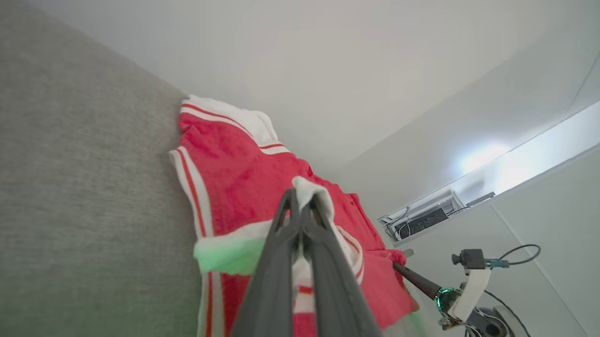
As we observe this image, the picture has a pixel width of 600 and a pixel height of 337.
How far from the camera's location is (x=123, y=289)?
0.104 meters

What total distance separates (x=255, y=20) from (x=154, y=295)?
0.358 metres

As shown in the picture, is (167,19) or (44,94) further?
(167,19)

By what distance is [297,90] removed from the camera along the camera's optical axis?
46.4 cm

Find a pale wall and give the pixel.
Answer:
(328, 70)

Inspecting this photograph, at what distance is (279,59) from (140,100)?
267 millimetres

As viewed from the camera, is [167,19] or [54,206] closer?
[54,206]

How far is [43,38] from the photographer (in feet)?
0.499

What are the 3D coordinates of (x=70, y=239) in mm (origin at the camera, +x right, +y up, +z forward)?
(-103, -37, 100)

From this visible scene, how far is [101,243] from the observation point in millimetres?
108

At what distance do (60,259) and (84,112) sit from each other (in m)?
0.094

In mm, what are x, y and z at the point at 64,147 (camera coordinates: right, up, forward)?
(-127, 5, 121)

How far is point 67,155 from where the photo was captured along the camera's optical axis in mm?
120

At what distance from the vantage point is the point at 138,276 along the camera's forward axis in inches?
4.37

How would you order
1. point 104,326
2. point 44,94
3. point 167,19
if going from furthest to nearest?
point 167,19 → point 44,94 → point 104,326

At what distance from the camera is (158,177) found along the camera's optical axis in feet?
0.506

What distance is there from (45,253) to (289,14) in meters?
0.374

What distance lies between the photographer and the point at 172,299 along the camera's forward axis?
116 mm
